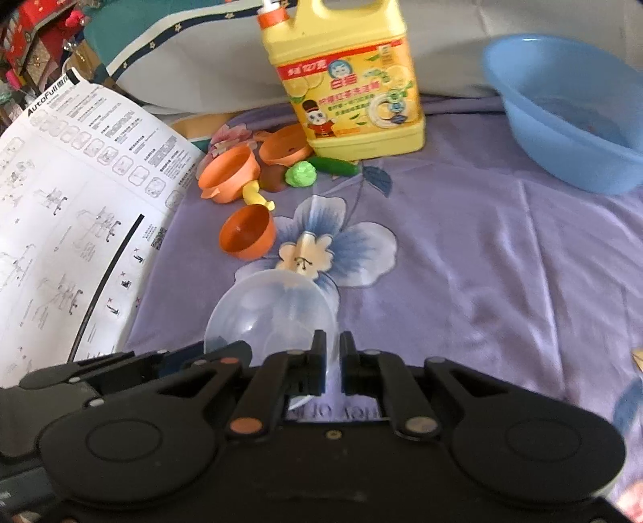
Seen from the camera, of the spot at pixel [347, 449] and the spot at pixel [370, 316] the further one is the spot at pixel [370, 316].
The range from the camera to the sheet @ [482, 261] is 23.9 centimeters.
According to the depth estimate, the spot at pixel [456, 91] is 34.2 centimeters from the camera.
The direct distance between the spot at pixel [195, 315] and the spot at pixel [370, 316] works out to 19.8 centimeters.
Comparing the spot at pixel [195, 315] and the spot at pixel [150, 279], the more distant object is the spot at pixel [150, 279].
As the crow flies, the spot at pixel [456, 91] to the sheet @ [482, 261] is 26.4 centimeters.
